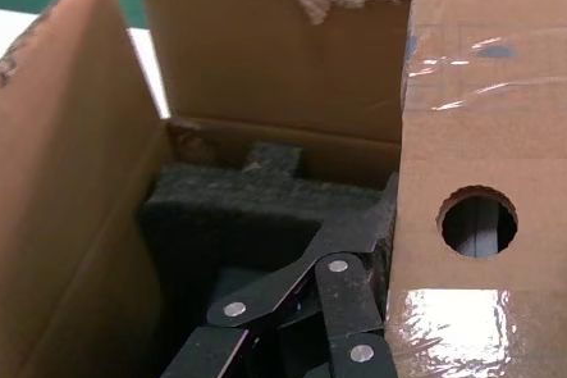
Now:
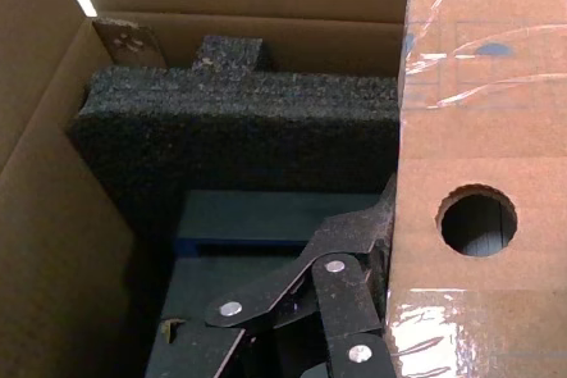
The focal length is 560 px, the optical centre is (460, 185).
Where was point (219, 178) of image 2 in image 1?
[250, 260]
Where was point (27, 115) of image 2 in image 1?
[112, 203]
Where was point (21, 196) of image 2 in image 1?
[97, 268]
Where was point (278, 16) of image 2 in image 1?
[316, 131]
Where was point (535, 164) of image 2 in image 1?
moved
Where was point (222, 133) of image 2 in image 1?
[261, 227]
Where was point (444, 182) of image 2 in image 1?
moved
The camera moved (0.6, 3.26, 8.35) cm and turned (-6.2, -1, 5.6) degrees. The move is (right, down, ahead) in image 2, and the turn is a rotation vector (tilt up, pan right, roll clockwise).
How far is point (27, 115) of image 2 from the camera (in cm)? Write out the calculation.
In image 1: (112, 203)
Lens distortion: too large to triangulate
Estimated depth ≈ 31.2 cm
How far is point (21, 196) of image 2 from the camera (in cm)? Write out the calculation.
In image 1: (97, 268)
Lens distortion: too large to triangulate
Estimated depth ≈ 30.7 cm
